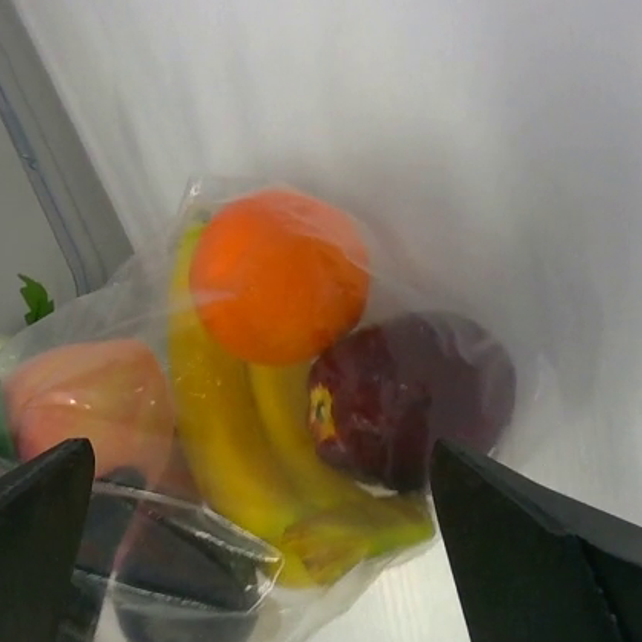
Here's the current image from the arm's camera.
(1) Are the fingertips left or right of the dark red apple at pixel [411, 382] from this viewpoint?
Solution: left
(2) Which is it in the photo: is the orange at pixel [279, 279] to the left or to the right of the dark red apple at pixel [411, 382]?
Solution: left
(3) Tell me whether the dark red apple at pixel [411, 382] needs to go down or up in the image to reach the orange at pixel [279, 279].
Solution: up
